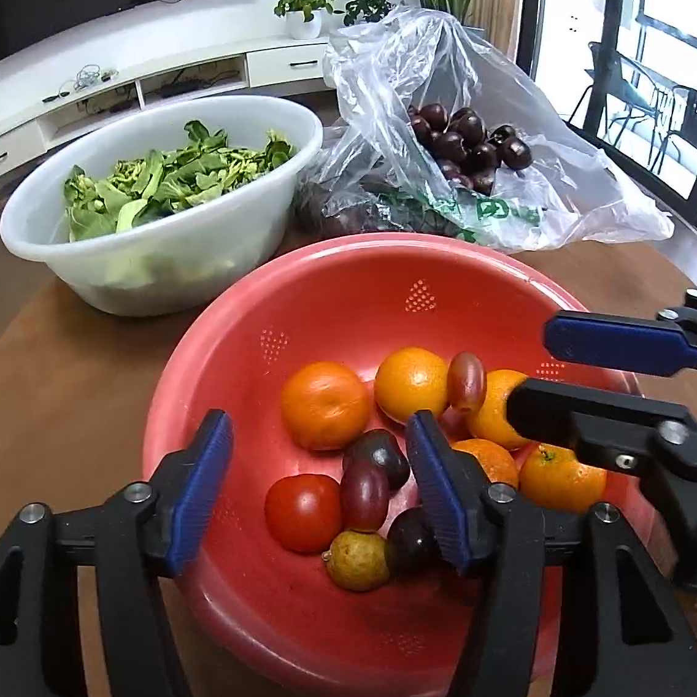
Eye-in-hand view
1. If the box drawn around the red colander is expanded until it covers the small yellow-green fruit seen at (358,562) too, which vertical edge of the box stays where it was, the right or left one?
left
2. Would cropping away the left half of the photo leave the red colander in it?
no
